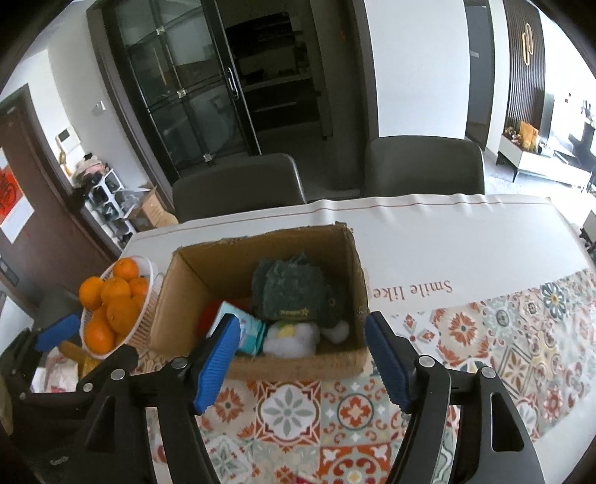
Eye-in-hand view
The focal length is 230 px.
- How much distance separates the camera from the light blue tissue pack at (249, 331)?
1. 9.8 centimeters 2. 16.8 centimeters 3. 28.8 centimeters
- 3.
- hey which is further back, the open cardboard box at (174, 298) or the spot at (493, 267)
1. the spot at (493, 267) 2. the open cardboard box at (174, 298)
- 1.
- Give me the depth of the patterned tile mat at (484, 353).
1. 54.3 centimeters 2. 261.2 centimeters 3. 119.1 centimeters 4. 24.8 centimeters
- 4.
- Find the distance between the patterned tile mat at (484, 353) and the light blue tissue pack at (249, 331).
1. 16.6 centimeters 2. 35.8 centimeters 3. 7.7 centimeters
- 2.
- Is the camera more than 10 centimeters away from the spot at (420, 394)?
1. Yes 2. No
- 2.
